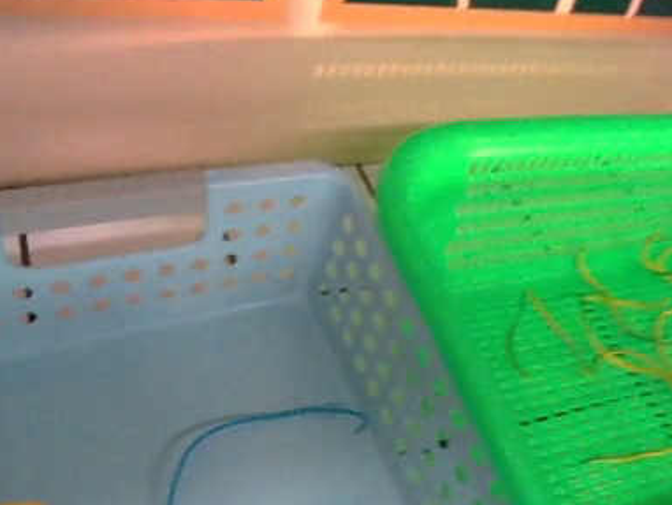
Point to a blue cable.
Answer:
(271, 416)

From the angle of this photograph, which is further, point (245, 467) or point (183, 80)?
point (183, 80)

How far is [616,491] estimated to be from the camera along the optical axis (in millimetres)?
322

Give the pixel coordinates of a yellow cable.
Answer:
[630, 365]

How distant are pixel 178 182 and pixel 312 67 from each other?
131mm

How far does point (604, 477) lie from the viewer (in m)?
0.33

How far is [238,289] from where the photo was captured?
0.34 metres

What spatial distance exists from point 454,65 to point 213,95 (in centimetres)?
14.6

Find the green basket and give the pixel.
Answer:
(428, 238)

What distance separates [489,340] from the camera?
1.214 feet

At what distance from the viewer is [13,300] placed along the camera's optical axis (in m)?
0.29

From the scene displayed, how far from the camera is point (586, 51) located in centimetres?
45.1

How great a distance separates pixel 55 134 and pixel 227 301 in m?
0.12

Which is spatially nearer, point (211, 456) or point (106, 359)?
point (211, 456)

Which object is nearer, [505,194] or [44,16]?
[44,16]

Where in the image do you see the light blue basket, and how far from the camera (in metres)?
(113, 275), 0.308 metres

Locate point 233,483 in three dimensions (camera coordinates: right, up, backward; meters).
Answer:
(-0.043, -0.097, -0.292)

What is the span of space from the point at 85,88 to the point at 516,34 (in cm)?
24.6

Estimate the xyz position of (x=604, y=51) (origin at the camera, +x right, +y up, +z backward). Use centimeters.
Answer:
(17.8, 13.3, -45.5)

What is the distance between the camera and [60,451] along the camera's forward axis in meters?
0.29

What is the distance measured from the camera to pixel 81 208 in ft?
0.91
